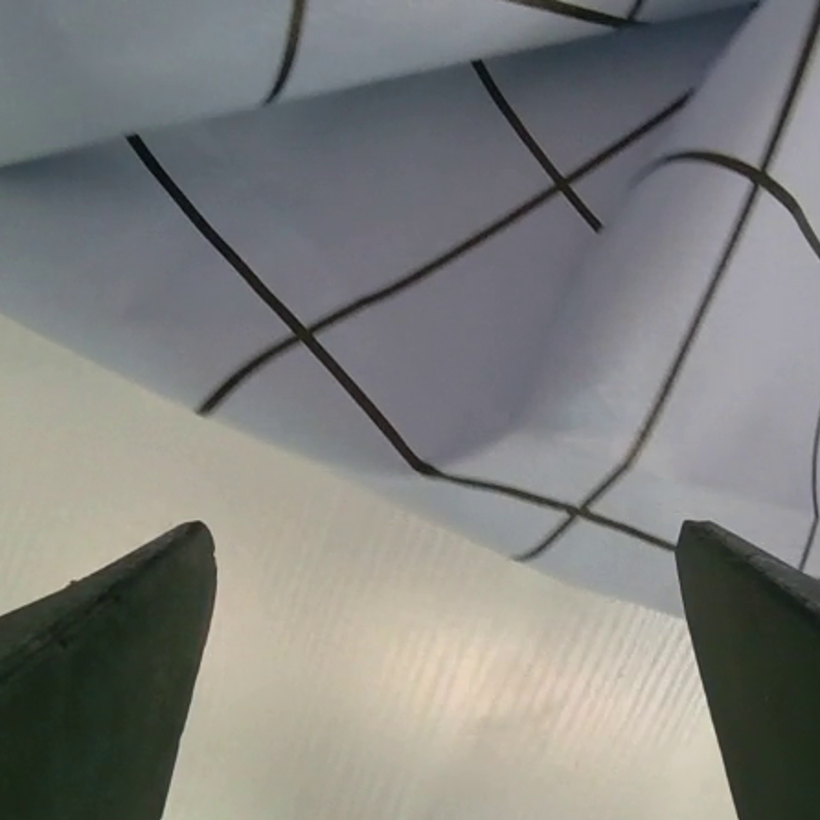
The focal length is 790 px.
Could you work out how far sideways the hand has to go to line up with the cloth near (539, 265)? Roughly is fine.
right by 1 in
How much approach distance remains between the fingertips and the cloth? Roughly is fine.
around 4 in
